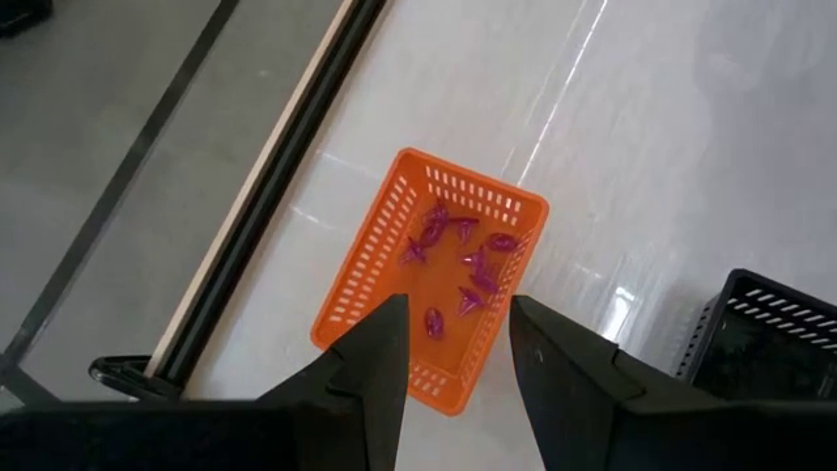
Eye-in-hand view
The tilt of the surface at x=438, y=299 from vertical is 88 degrees.
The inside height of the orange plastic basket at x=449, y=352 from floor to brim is 2.2 in.
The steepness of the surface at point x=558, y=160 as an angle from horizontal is 0 degrees.
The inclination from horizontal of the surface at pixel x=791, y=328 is 76 degrees.
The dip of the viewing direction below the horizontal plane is 73 degrees.
